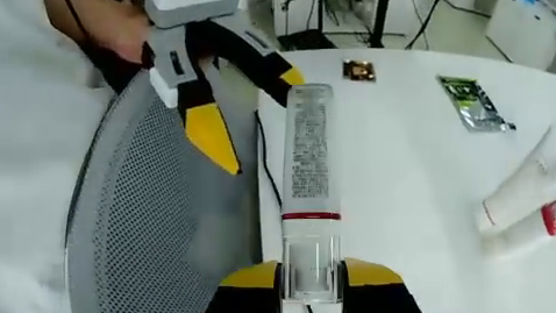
**Question:** Is the white Revitalift tube near (312, 217)'s width under 1.5 centimeters?
**Answer:** Nope.

**Question:** Tell me the distance from the viewpoint to the white Revitalift tube near (312, 217).
**Answer:** 11.1 centimeters.

